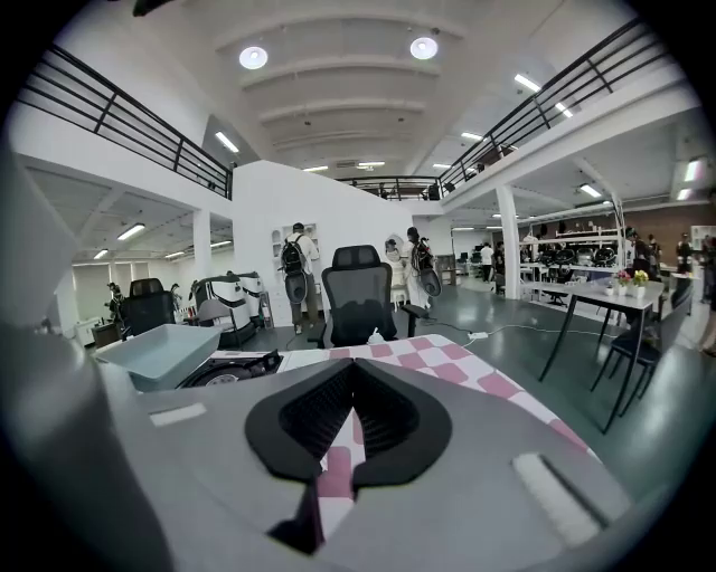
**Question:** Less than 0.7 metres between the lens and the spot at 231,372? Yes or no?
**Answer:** yes

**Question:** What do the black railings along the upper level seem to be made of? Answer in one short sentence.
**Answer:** They seem to be made of metal.

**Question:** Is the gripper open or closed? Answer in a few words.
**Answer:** Closed, tips together

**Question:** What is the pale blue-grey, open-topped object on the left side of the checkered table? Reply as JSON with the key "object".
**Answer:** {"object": "bin"}

